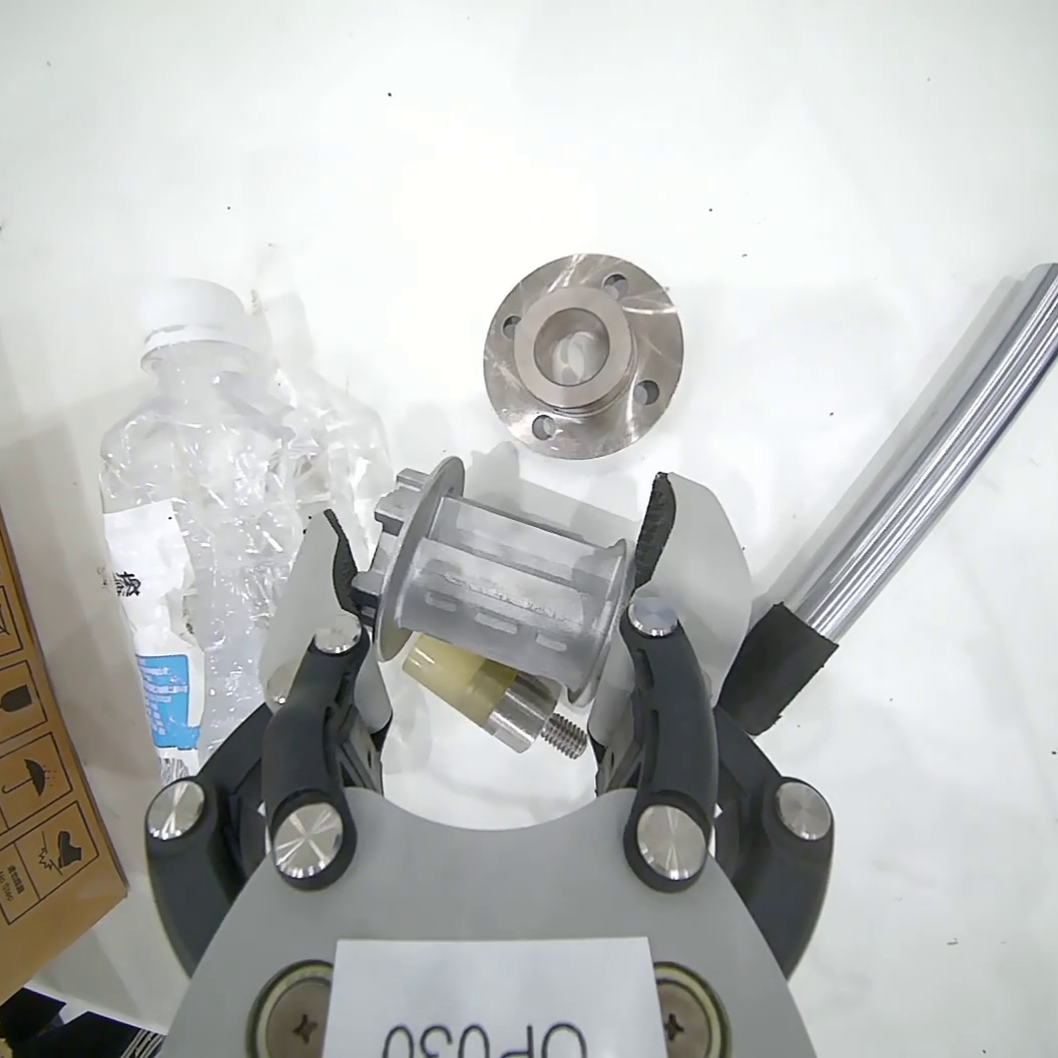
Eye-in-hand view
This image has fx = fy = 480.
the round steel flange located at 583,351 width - 5 centimeters
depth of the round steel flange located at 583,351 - 12 centimeters
